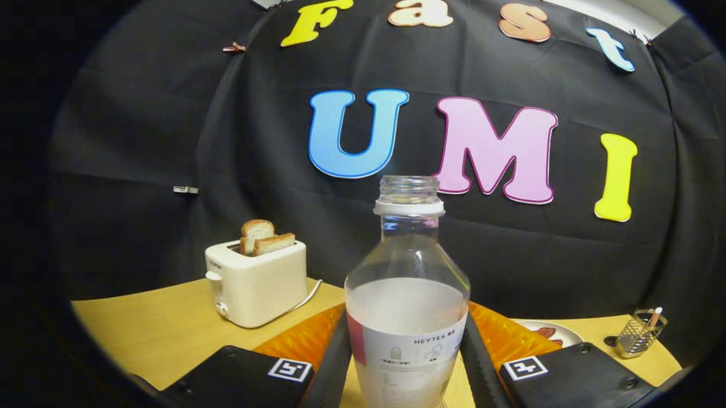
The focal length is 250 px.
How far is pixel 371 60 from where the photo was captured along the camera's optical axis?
706 millimetres

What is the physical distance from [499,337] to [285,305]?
479 mm

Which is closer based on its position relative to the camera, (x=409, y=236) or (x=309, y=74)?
(x=409, y=236)

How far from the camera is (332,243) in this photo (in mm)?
752

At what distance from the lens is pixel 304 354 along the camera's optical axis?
0.086 metres

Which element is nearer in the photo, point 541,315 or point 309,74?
point 541,315

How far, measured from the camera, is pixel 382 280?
0.101m

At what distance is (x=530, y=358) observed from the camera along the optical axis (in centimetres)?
5.8

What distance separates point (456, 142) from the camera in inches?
24.06

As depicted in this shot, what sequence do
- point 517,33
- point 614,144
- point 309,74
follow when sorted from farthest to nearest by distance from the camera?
point 309,74 > point 517,33 > point 614,144

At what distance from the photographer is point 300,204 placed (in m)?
0.792

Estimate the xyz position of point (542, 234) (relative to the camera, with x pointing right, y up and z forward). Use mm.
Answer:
(464, -94, 528)

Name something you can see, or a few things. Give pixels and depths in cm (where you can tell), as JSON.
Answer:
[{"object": "wooden table", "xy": [159, 329]}, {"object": "cream toaster", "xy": [256, 283], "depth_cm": 39.2}, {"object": "white plate", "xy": [551, 330], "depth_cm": 32.2}, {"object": "clear bottle", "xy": [407, 313]}, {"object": "small wire holder", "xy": [640, 333]}]

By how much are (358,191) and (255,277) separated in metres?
0.417

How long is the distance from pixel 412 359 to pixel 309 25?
1265mm

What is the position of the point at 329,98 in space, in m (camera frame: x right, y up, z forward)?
(-0.126, 0.396, 0.758)

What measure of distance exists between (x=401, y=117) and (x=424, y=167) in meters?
0.181

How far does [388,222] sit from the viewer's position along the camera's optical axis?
109mm
